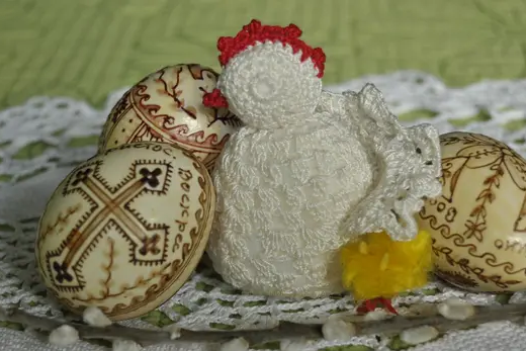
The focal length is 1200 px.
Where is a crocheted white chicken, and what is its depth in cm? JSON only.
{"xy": [307, 168], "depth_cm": 33.1}
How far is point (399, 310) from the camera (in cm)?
34.4
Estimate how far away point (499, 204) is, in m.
0.33
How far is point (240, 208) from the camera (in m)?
0.34
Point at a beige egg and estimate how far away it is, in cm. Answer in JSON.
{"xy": [126, 230], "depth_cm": 31.6}
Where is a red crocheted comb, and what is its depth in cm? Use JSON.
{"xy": [262, 37], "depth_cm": 33.1}
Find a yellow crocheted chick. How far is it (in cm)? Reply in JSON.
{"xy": [385, 265], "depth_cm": 32.7}
